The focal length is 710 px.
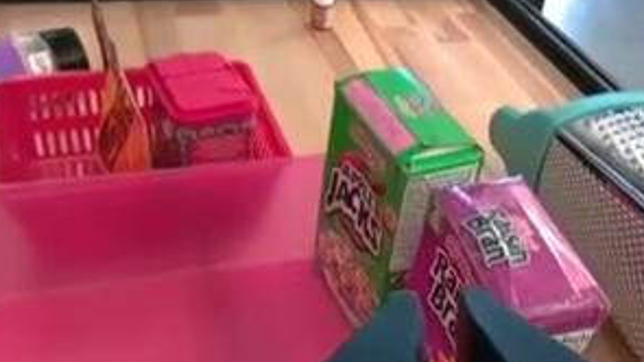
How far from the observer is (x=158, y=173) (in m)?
0.361

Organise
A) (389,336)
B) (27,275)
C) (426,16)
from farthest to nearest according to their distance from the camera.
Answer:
(426,16) → (27,275) → (389,336)

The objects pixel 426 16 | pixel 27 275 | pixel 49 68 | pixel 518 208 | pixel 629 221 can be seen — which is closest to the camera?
pixel 518 208

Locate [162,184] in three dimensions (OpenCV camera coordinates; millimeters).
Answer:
(-79, 2, 364)

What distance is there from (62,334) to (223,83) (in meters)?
0.154

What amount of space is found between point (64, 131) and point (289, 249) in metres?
0.162

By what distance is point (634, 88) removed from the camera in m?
2.346

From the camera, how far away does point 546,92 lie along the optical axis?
1.945 ft

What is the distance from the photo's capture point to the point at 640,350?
0.342m

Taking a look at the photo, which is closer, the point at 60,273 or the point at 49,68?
the point at 60,273

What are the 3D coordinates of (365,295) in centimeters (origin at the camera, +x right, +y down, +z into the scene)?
(2.2, 5.7, 34.9)

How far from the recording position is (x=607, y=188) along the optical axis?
0.364 metres

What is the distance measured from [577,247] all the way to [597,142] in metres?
0.060

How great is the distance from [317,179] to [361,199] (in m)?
0.057

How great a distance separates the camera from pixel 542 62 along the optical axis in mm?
635

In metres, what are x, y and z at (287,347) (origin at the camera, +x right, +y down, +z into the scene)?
(-0.017, 0.086, 0.364)

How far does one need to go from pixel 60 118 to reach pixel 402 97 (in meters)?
0.233

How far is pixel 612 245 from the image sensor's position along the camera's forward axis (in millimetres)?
360

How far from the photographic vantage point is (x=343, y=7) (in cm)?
68.3

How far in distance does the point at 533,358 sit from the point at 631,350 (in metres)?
0.340

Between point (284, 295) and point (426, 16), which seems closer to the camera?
point (284, 295)

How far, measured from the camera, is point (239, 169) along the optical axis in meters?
0.375

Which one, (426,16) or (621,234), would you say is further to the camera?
(426,16)
